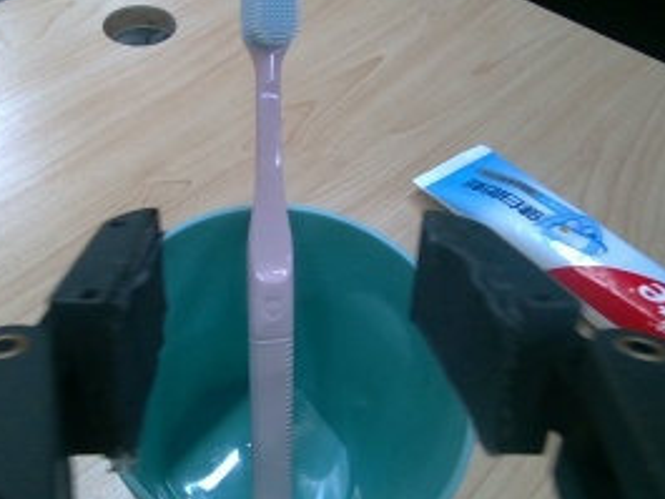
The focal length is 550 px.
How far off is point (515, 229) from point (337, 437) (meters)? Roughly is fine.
roughly 0.13m
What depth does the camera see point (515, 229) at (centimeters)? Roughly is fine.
roughly 27cm
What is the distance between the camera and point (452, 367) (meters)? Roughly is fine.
roughly 0.10m
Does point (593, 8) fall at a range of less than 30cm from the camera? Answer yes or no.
no
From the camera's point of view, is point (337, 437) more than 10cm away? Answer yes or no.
yes
